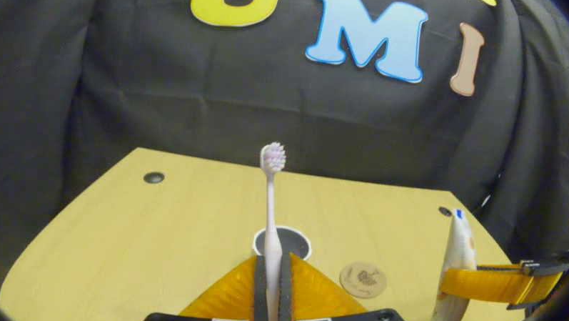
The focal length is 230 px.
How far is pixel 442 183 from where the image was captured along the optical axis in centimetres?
82.8

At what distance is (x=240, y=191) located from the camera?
67.0 centimetres

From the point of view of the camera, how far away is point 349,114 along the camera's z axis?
0.732 m

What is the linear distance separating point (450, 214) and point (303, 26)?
36.14 inches

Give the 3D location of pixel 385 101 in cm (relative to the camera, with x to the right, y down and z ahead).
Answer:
(35.1, -22.5, 70.8)

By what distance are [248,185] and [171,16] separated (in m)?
0.742

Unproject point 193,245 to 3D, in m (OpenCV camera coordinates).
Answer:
(-0.197, 0.213, 0.441)

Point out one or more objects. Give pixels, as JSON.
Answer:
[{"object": "toothbrush", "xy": [271, 209]}, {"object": "cup", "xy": [287, 241]}]

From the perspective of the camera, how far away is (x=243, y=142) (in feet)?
2.580

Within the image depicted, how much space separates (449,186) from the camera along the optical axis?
0.833m

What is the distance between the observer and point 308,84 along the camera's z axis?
0.697 metres

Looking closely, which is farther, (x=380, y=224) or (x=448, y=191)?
(x=448, y=191)

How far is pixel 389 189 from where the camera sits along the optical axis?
31.73 inches

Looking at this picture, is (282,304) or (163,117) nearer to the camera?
(282,304)

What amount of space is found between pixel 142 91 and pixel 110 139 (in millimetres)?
310

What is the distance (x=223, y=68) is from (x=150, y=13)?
421 millimetres

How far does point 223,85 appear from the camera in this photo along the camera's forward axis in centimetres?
70.2

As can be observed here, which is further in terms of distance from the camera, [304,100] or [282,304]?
[304,100]
